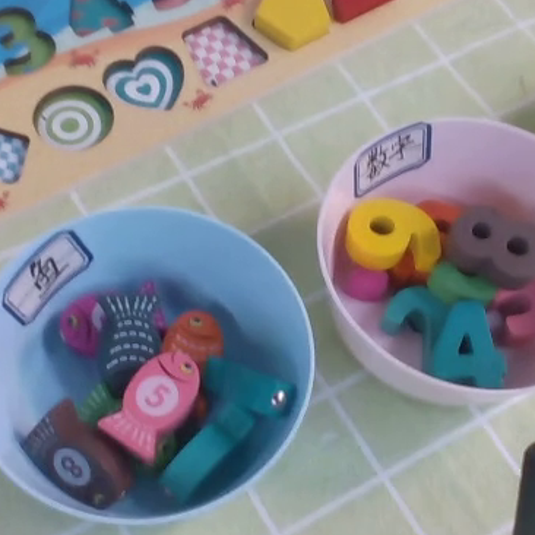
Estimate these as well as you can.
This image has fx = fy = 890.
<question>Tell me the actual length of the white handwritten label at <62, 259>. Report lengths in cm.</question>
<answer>3.6cm</answer>
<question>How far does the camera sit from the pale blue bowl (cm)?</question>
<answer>34.4cm</answer>
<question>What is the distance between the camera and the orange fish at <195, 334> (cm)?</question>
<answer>34.2cm</answer>
